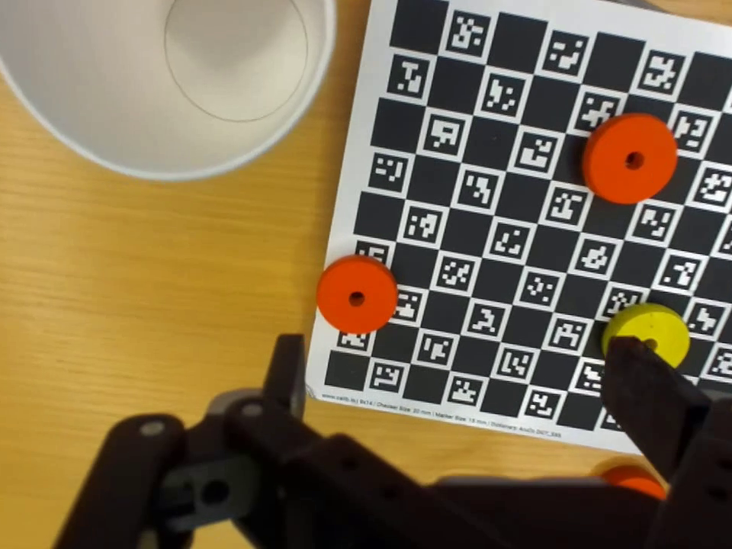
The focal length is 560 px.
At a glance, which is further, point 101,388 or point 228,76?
point 101,388

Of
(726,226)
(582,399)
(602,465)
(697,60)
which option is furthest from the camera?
(602,465)

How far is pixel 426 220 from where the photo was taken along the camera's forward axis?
251mm

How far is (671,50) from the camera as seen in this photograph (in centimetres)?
22.7

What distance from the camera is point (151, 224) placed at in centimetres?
26.4

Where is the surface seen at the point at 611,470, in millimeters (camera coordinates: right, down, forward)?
(132, 105, 303)

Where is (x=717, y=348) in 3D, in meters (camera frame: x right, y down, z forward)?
(0.168, 0.035, 0.273)

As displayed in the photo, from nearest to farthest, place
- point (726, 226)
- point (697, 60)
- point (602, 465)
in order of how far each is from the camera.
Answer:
point (697, 60) → point (726, 226) → point (602, 465)

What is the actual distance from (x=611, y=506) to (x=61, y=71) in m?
0.174

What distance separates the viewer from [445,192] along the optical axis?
0.247m

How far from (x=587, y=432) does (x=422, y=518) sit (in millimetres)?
241

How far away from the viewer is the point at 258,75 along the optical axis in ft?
0.784

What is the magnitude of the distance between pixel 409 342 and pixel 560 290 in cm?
7.4

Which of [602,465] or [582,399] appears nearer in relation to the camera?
[582,399]

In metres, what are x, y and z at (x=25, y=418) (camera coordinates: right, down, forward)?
(-0.181, 0.077, 0.291)

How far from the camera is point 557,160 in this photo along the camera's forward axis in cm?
24.2

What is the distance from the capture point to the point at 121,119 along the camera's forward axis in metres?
0.175

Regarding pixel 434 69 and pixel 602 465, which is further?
pixel 602 465

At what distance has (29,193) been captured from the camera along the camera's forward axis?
0.849 ft

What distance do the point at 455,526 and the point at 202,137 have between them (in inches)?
6.86

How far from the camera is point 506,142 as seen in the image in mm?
239

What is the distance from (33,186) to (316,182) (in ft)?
0.434

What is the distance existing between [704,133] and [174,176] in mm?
215
